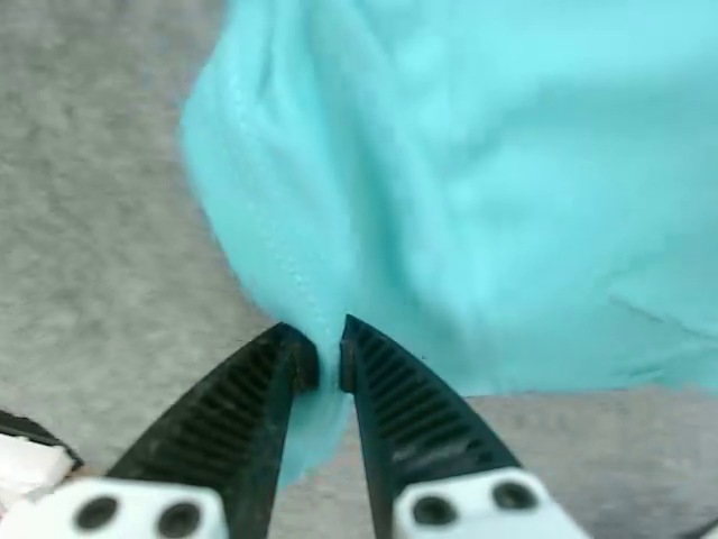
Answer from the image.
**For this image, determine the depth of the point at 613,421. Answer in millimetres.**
173 millimetres.

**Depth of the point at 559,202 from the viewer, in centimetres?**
13.3 centimetres.

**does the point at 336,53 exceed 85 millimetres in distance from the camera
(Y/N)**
Y.

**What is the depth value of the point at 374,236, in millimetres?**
139 millimetres.

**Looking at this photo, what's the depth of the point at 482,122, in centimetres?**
12.3 centimetres.

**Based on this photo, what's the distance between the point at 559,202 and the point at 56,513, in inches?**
4.9 inches.

